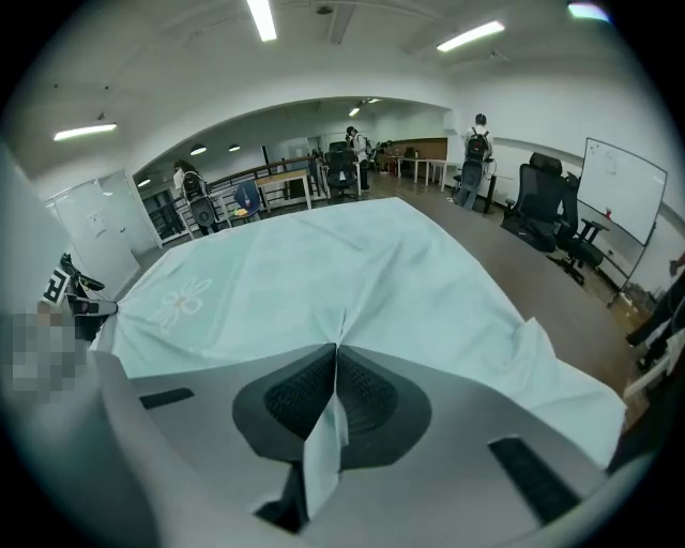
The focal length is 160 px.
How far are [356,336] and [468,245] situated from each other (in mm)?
316

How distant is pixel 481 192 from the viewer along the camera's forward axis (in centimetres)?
287.3

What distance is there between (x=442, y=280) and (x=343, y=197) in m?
3.50

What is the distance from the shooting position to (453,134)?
2841 millimetres

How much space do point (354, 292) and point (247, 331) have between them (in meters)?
0.15

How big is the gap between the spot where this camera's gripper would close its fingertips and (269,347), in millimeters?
105

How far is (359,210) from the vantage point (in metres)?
0.48

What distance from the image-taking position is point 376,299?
0.21 meters

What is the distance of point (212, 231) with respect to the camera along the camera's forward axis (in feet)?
7.51

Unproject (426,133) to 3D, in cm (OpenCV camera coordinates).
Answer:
(255.5, -402.6, 361.5)

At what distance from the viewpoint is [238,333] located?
18.5 centimetres

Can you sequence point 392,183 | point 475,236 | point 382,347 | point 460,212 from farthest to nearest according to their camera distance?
1. point 392,183
2. point 460,212
3. point 475,236
4. point 382,347

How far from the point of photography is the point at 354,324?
0.18 m

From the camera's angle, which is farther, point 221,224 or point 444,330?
point 221,224

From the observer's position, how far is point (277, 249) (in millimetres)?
343

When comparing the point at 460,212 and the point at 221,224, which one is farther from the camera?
the point at 221,224

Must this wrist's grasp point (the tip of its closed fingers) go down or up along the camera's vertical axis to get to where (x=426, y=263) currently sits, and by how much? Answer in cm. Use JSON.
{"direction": "up", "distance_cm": 6.1}

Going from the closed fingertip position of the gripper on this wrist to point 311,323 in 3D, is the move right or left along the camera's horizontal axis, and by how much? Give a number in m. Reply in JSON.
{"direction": "left", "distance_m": 0.028}

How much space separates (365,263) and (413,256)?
0.09 m

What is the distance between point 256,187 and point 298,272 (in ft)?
7.71

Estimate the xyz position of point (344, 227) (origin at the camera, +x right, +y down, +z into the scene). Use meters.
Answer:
(0.009, -0.102, 0.389)

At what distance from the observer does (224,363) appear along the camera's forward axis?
0.500 ft

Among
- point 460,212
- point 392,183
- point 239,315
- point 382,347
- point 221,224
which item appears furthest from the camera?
point 392,183

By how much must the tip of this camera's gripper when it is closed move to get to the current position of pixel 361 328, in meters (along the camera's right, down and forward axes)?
(0.031, 0.017, 0.075)

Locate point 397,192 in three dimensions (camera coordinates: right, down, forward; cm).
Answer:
(134.0, -179.8, 346.6)

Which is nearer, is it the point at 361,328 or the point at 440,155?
the point at 361,328

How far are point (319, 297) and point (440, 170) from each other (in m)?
5.44
